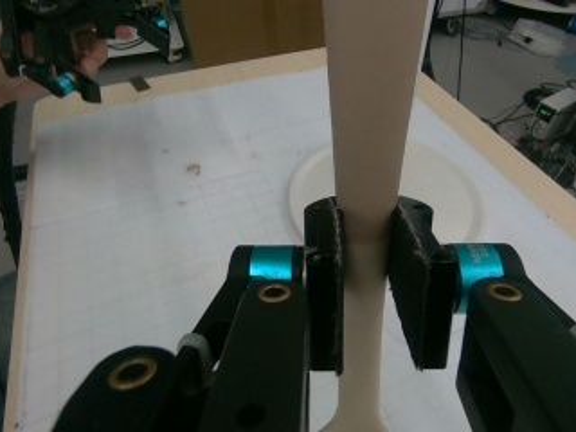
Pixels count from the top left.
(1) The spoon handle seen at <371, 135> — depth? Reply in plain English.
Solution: About 3.1 inches from the camera.
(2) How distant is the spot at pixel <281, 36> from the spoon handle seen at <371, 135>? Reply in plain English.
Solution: Just about 76.7 inches.
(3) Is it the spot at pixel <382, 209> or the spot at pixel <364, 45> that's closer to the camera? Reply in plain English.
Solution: Looks like the spot at pixel <364, 45>.
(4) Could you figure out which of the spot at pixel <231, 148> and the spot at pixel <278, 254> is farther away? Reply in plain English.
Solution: The spot at pixel <231, 148> is farther.
